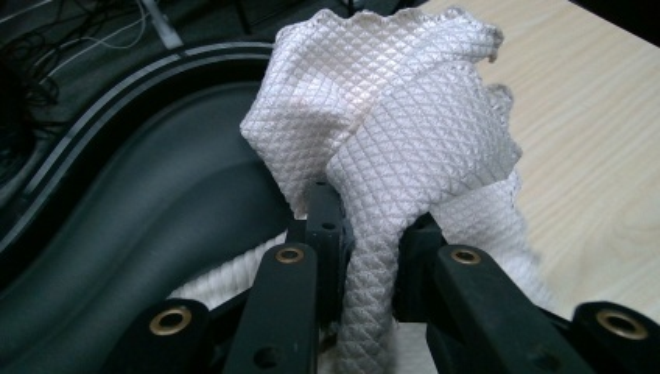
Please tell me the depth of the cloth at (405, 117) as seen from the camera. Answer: ~0.089 m
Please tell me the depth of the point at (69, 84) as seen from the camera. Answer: ~1.408 m
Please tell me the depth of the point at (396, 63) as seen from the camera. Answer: ~0.106 m
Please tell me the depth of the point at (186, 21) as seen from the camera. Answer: ~1.526 m
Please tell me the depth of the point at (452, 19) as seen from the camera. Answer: ~0.106 m
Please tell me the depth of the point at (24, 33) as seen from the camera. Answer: ~1.596 m
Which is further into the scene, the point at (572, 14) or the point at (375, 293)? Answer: the point at (572, 14)
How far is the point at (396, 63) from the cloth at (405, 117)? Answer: ~0.027 m
